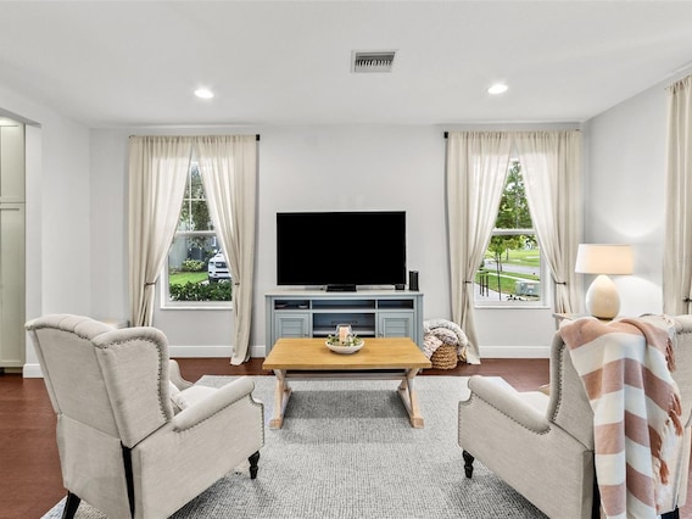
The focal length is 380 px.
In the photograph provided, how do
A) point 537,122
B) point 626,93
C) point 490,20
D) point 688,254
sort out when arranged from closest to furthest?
point 490,20 → point 688,254 → point 626,93 → point 537,122

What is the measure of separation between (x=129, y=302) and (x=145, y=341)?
3.33 m

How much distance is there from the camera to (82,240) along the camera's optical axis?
4.13 meters

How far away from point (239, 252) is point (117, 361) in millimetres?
2926

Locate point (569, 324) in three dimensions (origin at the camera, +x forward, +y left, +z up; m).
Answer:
(1.50, -0.86, -0.25)

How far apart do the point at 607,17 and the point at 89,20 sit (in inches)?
123

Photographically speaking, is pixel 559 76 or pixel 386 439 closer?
pixel 386 439

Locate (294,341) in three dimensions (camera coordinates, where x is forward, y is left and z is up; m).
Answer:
(3.18, 0.44, -0.70)

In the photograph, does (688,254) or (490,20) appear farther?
(688,254)

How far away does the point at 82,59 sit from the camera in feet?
8.74

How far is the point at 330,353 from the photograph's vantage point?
2816 millimetres

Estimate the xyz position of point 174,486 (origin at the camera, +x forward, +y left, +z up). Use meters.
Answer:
(1.53, 0.71, -0.94)

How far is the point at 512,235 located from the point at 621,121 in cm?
148

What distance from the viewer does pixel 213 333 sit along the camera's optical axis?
14.2ft

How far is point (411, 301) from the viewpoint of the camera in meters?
3.97

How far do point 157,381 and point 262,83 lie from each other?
2566 millimetres

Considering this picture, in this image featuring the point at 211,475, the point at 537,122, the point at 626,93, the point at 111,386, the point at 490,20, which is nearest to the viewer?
the point at 111,386

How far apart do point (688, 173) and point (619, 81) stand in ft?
3.18

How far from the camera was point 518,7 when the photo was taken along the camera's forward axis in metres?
2.21

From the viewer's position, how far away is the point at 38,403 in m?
3.02

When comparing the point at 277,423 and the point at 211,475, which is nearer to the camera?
the point at 211,475

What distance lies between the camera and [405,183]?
4352 mm

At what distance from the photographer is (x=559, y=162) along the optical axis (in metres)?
4.26
